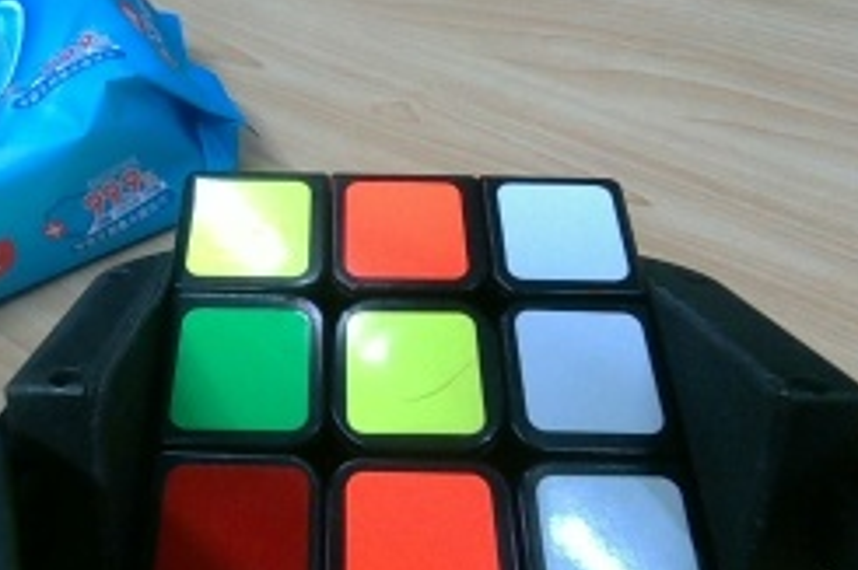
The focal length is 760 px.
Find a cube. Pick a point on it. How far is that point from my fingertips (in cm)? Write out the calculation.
Where the fingertips would meet: at (381, 319), depth ≈ 11.2 cm
Cube: at (421, 417), depth ≈ 7.1 cm
Forward = object depth - fingertip depth = 7.1 - 11.2 = -4.1 cm
Right of the fingertips ≈ 0.1 cm
Down from the fingertips ≈ 0.7 cm
Total distance = √(forward² + right² + down²) = √((-4.1)² + 0.1² + 0.7²) = 4.2 cm
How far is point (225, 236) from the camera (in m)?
0.082
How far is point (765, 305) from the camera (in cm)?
21.1
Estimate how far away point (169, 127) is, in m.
0.249
